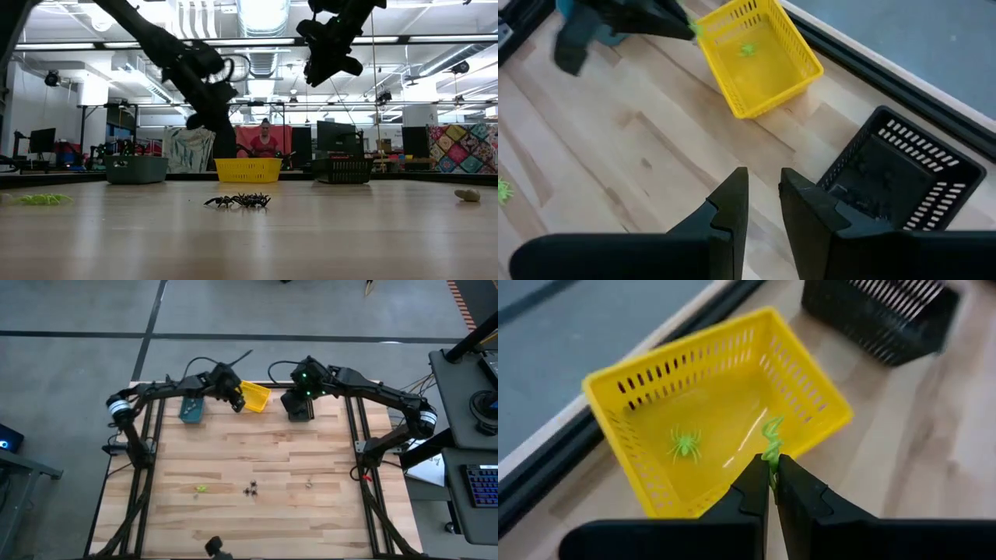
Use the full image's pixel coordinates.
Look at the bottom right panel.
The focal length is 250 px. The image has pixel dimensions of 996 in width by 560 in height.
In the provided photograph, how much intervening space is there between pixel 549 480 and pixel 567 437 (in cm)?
3.3

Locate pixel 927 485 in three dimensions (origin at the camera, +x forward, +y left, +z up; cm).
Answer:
(24.0, -17.2, -6.1)

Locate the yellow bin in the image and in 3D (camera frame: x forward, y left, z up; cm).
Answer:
[638, 396], at (19.6, 8.6, 2.0)

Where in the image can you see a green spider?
(772, 438)

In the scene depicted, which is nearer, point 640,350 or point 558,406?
point 640,350

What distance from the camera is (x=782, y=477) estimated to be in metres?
0.086

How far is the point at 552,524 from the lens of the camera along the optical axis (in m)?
0.175

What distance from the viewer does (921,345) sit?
0.769 feet

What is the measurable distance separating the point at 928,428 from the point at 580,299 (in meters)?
1.518

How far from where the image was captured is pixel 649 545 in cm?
3.5

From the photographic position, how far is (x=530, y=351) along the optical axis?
42.36 inches

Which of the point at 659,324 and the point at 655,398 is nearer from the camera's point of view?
the point at 655,398

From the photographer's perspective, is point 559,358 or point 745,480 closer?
point 745,480

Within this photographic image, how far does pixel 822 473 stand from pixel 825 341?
14.9cm

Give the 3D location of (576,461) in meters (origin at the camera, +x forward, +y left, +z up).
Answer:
(0.186, 0.129, -0.029)

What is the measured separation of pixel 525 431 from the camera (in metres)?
0.952

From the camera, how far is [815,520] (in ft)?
0.192

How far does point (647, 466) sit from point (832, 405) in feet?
0.467

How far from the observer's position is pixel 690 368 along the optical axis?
205 mm
